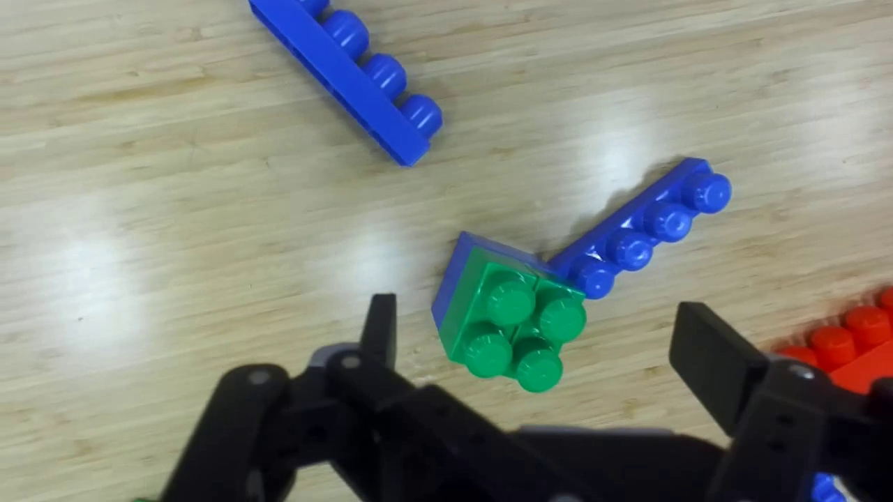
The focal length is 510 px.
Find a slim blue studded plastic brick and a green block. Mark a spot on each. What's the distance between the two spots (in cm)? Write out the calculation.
Slim blue studded plastic brick: pixel (326, 44), depth ≈ 27.8 cm
Green block: pixel (516, 314), depth ≈ 28.2 cm
Offset across the image ≈ 18.0 cm
Depth offset = 28.2 − 27.8 = 0.4 cm
Distance = √(offset across the image² + depth offset²) = √(18.0² + 0.4²) = 18.0 cm
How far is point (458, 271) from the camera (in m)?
0.335
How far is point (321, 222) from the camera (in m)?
0.344
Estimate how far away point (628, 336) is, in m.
0.406
